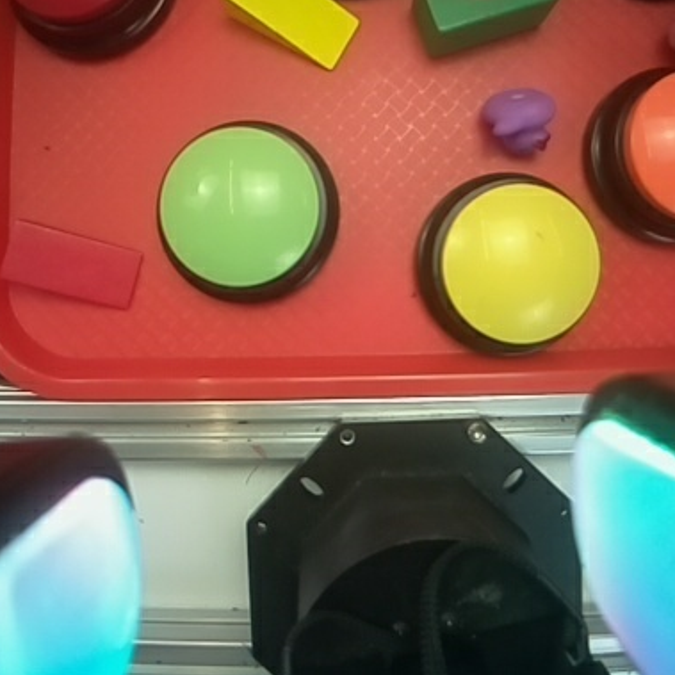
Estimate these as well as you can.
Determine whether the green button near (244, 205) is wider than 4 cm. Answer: yes
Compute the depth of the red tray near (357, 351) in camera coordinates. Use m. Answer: 0.288
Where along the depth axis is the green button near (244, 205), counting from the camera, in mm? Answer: 255
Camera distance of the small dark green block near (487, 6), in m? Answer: 0.264
